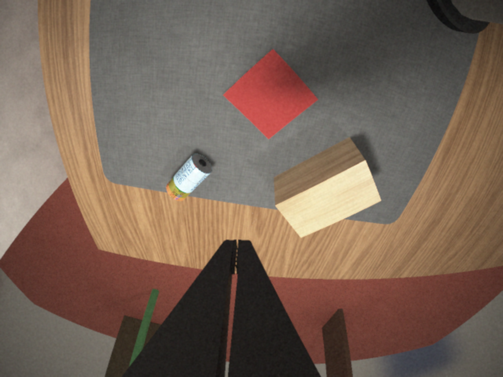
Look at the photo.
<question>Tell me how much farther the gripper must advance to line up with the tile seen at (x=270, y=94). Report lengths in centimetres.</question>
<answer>14.4</answer>
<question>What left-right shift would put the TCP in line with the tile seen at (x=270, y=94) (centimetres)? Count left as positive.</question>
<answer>-1.9</answer>
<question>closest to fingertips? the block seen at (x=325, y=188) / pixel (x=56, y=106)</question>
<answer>block seen at (x=325, y=188)</answer>
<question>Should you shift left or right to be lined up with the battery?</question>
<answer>left</answer>
